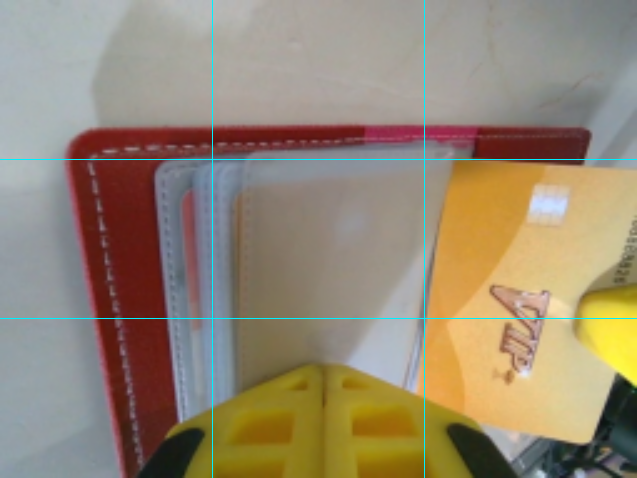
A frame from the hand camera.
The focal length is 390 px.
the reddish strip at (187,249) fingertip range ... 4.8 centimetres.
